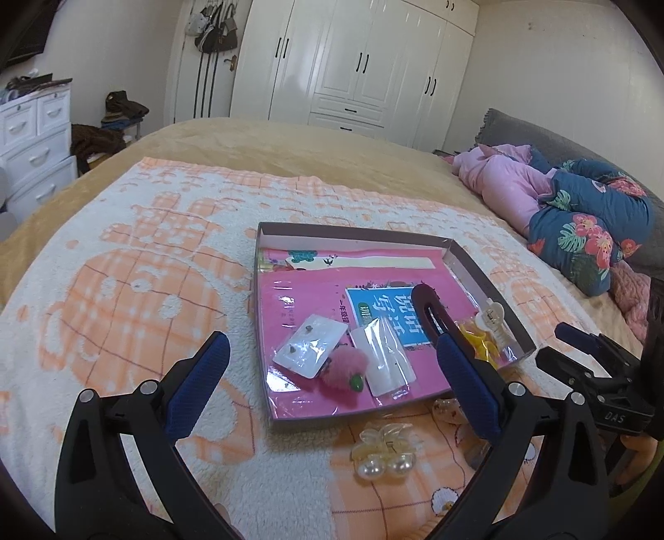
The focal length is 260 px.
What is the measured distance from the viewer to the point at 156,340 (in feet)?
0.582

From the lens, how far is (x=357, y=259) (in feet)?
1.118

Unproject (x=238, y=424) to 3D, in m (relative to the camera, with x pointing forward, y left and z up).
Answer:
(0.150, 0.068, -0.115)

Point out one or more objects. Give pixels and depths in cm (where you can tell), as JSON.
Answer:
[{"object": "pink pom-pom", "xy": [347, 374], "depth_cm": 17.7}, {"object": "clear packet", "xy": [384, 362]}, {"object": "earring card", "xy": [311, 351], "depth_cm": 20.1}, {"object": "pearl clip", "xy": [386, 451], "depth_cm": 13.4}, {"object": "maroon hair clip", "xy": [430, 308], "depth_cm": 28.1}, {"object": "shallow brown box", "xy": [353, 231], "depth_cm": 33.5}]

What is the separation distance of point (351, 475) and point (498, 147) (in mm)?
1870

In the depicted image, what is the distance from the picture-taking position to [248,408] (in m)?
0.164

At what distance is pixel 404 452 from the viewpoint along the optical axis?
13.4 centimetres

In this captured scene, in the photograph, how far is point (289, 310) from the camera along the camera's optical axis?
24.8 cm

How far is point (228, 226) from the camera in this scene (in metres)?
0.337

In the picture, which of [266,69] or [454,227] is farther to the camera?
[266,69]

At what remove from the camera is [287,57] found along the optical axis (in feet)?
5.943

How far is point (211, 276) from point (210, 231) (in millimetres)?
92

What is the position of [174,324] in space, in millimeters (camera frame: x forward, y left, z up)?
(195, 142, -53)

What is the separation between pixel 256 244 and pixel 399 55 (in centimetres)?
278.5

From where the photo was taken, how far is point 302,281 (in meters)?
0.284

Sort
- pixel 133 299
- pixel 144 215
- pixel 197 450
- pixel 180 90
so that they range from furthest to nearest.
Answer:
pixel 180 90, pixel 144 215, pixel 133 299, pixel 197 450

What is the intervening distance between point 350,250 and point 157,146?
731 mm

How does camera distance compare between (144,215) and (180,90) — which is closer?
(144,215)
